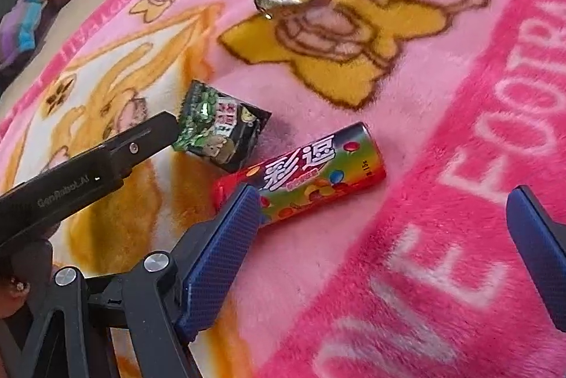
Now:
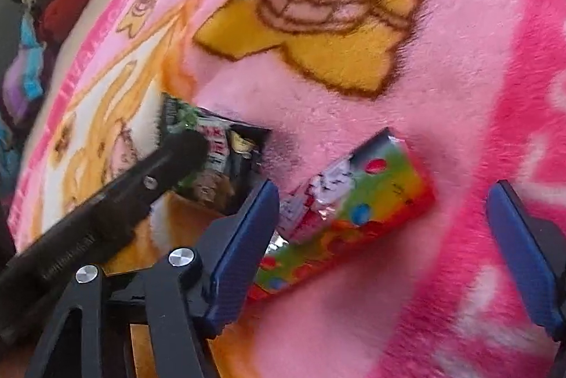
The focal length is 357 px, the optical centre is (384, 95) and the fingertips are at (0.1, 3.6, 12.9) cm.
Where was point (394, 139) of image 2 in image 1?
[367, 130]
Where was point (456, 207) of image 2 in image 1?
[398, 184]
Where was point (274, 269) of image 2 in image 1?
[266, 208]
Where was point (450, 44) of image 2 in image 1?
[415, 83]
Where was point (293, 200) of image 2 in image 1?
[287, 160]
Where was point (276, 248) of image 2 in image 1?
[270, 192]
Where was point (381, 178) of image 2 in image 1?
[353, 155]
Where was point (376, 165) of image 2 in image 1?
[351, 145]
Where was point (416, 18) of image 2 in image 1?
[395, 62]
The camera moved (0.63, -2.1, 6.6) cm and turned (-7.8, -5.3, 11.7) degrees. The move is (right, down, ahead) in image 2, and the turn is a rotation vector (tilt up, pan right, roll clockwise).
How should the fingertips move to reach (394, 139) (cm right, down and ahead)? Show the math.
In image 1: (367, 130)
Lens distortion: small
Corrected for the turn = (367, 130) rotated by (7.8, 5.3, -11.7) degrees = (402, 81)
Disparity in y = 81 - 139 = -58 px
Pixels from centre = 81 - 95 = -14 px
Depth = (focal length * move down - pixels from centre * move ahead) / disparity = (357 * (-2.1) - (-14) * 6.6) / (-58) = (-749.7 - (-92.4)) / (-58) = -657.3 / (-58) = 11.3 cm
Right of the camera = (x - centre x) * depth / focal length = (394 - 384) * 11.3 / 357 = 0.3 cm
Down from the camera = (y - centre y) * depth / focal length = (139 - 95) * 11.3 / 357 = 1.4 cm
From the fingertips = (right, down, depth) - fingertips = (0.3, 1.4, 11.3) - (0.1, 3.6, 12.9) = (0.2, -2.2, -1.6) cm
Between the fingers? no
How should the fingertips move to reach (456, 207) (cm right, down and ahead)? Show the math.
In image 1: (398, 184)
Lens distortion: small
Corrected for the turn = (398, 184) rotated by (7.8, 5.3, -11.7) degrees = (443, 127)
Disparity in y = 127 - 207 = -80 px
Pixels from centre = 127 - 95 = 32 px
Depth = (focal length * move down - pixels from centre * move ahead) / disparity = (357 * (-2.1) - 32 * 6.6) / (-80) = (-749.7 - 211.2) / (-80) = -960.9 / (-80) = 12.0 cm
Right of the camera: about 2.5 cm
Down from the camera: about 4.0 cm
From the fingertips = (right, down, depth) - fingertips = (2.5, 4.0, 12.0) - (0.1, 3.6, 12.9) = (2.4, 0.4, -0.9) cm
Between the fingers? maybe
